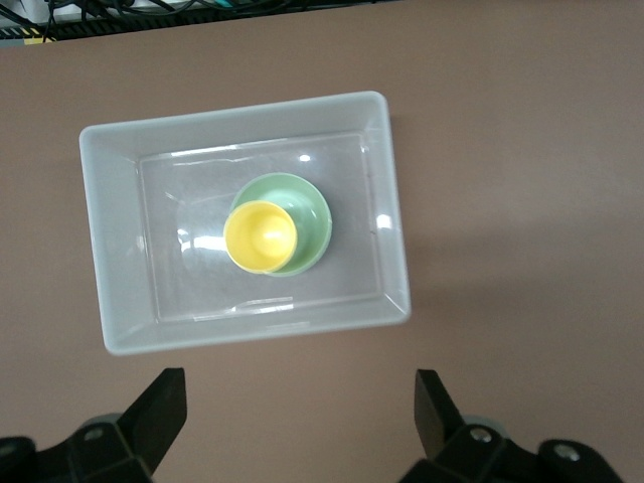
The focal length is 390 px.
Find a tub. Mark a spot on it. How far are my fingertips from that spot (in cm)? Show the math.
Where the fingertips would meet: pixel (300, 393), depth ≈ 16.4 cm
Tub: pixel (119, 253), depth ≈ 44.3 cm
Ahead = object depth − fingertip depth = 44.3 − 16.4 = 27.9 cm
Right of the fingertips ≈ -22.5 cm
Down from the fingertips ≈ -5.4 cm
Straight-line distance = √(ahead² + right² + down²) = √(27.9² + (-22.5)² + (-5.4)²) = 36.2 cm
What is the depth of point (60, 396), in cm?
49.7
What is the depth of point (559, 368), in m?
0.496
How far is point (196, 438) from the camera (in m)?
0.497
